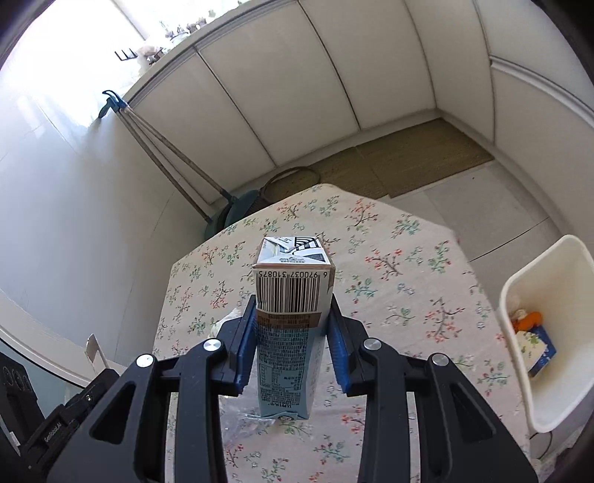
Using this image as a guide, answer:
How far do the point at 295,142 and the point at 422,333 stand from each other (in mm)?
880

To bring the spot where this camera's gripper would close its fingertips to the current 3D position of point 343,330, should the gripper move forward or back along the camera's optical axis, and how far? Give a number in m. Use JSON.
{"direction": "back", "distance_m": 0.036}

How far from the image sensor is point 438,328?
218 mm

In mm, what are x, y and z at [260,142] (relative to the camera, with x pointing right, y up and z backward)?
(-135, 431, -887)

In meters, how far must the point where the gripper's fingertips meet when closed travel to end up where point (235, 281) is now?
0.298

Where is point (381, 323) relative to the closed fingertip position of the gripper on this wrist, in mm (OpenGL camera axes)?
(109, -59, -129)

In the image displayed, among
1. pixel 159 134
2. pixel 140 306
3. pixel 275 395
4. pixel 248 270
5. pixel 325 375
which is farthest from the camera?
pixel 159 134

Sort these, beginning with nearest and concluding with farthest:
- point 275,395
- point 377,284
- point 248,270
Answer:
1. point 275,395
2. point 377,284
3. point 248,270

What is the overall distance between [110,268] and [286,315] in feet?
2.209

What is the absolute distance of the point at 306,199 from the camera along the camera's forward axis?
44.9 centimetres

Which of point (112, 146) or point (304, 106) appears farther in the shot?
point (304, 106)

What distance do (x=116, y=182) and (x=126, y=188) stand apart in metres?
0.046

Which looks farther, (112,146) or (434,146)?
(434,146)

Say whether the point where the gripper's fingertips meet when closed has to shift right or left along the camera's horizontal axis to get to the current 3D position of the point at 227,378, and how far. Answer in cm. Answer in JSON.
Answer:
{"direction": "left", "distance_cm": 2.4}

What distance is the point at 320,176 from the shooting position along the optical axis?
3.092ft

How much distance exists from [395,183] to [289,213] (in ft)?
1.616

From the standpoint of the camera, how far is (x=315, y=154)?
3.205 feet

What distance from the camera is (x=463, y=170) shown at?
0.615 meters

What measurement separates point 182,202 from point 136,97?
53.0 cm

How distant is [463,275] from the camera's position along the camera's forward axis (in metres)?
0.234

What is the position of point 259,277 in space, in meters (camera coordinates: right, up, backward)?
(-0.014, -0.013, -0.093)

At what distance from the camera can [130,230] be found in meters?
0.618

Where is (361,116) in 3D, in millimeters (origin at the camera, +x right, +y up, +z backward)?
(286, 543, -819)

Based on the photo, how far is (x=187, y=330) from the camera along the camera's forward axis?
39.8cm

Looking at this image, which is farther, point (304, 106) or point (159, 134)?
point (304, 106)

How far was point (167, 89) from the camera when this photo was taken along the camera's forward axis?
0.639 metres

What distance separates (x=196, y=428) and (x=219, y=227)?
0.913m
